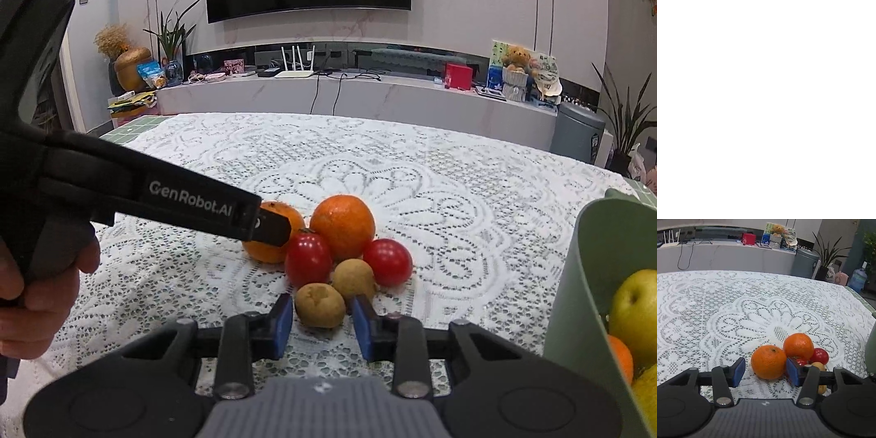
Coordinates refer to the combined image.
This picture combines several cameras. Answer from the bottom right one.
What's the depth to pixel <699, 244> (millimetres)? Approximately 1074 mm.
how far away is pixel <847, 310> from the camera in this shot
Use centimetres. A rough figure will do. Approximately 39 cm.
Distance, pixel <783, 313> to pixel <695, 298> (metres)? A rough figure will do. Approximately 0.19 m.
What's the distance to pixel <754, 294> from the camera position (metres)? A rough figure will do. Approximately 0.33 m.
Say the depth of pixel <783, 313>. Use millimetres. Approximately 296 mm.
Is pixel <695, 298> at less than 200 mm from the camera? No.
